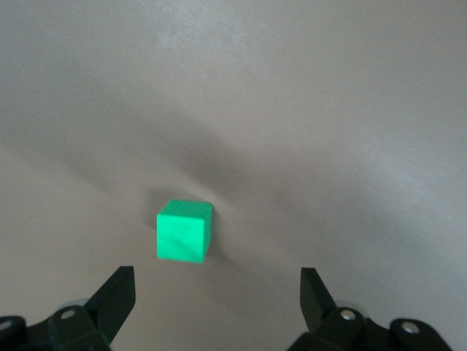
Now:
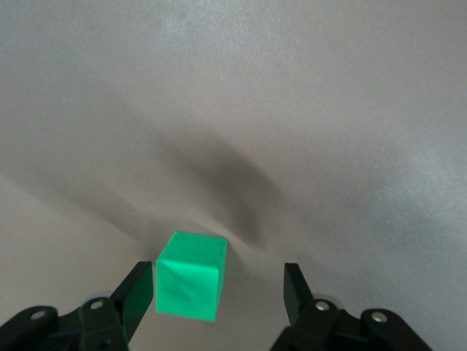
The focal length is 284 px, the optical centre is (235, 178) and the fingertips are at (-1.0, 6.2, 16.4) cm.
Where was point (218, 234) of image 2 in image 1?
[205, 200]
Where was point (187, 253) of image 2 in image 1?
[179, 210]
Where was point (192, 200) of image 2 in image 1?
[183, 173]
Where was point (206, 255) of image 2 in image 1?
[195, 212]
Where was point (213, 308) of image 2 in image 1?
[201, 252]
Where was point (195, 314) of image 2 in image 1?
[187, 258]
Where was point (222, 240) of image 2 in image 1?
[208, 204]
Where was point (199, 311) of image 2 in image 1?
[190, 254]
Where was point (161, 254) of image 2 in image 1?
[159, 212]
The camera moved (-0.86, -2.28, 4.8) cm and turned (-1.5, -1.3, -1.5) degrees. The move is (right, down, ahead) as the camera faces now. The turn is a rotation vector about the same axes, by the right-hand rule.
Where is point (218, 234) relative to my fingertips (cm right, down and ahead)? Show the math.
Same point in image 1: (205, 200)
Lens distortion: small
With the camera's turn undone = (205, 200) rotated by (1.5, 1.3, 1.5) degrees = (211, 192)
Disparity in y = 192 − 234 = -42 px
Pixels from centre = 192 − 178 = 14 px
Depth = (focal length × move down − pixels from centre × move ahead) / disparity = (284 × (-2.28) − 14 × 4.8) / (-42) = (-647.52 − 67.2) / (-42) = -714.72 / (-42) = 17.0 cm
Right of the camera = (x − centre x) × depth / focal length = (218 − 235) × 17.0 / 284 = -1.0 cm
Down from the camera = (y − centre y) × depth / focal length = (234 − 178) × 17.0 / 284 = 3.4 cm
From the fingertips = (right, down, depth) − fingertips = (-1.0, 3.4, 17.0) − (-1.0, 6.2, 16.4) = (0.0, -2.8, 0.6) cm
Between the fingers? no
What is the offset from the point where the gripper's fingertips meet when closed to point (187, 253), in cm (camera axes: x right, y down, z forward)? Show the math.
Same point in image 1: (179, 210)
Lens distortion: small
With the camera's turn undone = (179, 210) rotated by (1.5, 1.3, 1.5) degrees = (185, 201)
Disparity in y = 201 − 253 = -52 px
Pixels from centre = 201 − 178 = 23 px
Depth = (focal length × move down − pixels from centre × move ahead) / disparity = (284 × (-2.28) − 23 × 4.8) / (-52) = (-647.52 − 110.4) / (-52) = -757.92 / (-52) = 14.6 cm
Right of the camera = (x − centre x) × depth / focal length = (187 − 235) × 14.6 / 284 = -2.5 cm
Down from the camera = (y − centre y) × depth / focal length = (253 − 178) × 14.6 / 284 = 3.9 cm
From the fingertips = (right, down, depth) − fingertips = (-2.5, 3.9, 14.6) − (-1.0, 6.2, 16.4) = (-1.5, -2.3, -1.8) cm
Between the fingers? no
